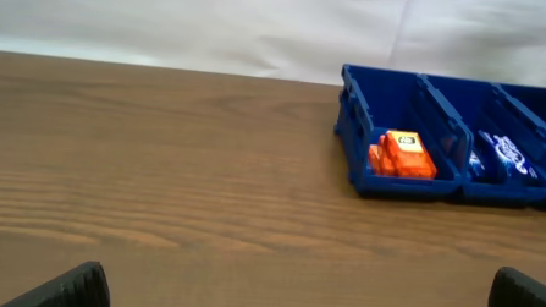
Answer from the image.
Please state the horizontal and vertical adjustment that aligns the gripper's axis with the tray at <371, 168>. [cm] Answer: right by 6.5 and down by 13.1
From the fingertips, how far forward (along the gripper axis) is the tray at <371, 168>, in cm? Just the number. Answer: 28.9
